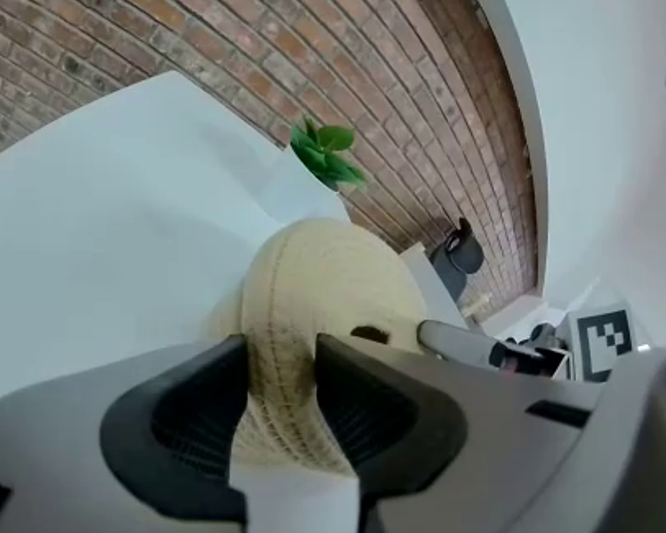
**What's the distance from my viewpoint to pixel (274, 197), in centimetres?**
34.6 centimetres.

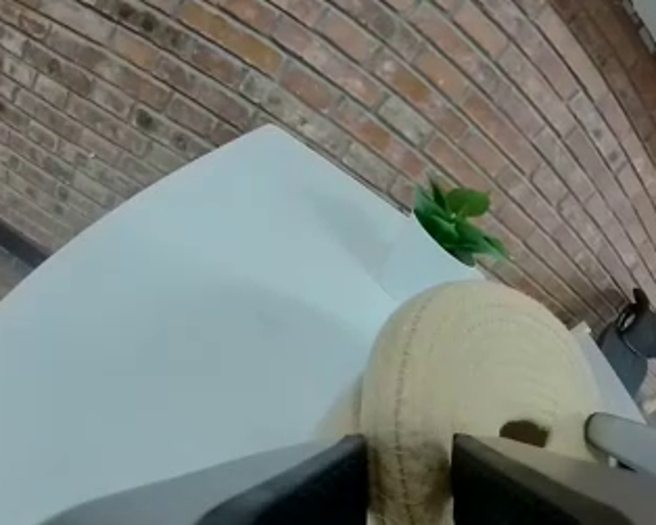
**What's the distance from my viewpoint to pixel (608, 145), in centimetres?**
54.2 centimetres.

